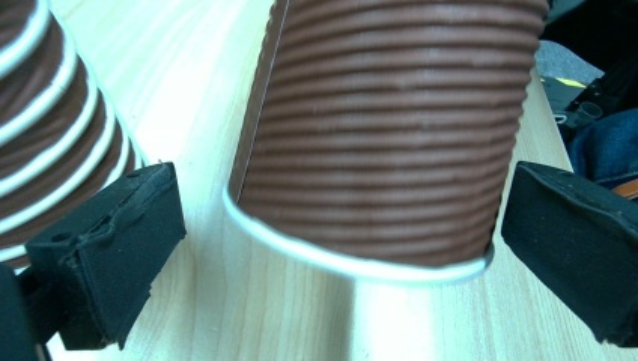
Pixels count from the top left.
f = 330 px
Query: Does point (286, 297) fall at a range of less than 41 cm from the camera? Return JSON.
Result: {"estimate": true}
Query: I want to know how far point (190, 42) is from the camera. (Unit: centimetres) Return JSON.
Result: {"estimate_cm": 29.9}
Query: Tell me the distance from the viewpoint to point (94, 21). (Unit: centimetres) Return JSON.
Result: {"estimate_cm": 30.7}
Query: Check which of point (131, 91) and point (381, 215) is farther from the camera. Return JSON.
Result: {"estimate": "point (131, 91)"}
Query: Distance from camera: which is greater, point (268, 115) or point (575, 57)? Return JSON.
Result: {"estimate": "point (575, 57)"}
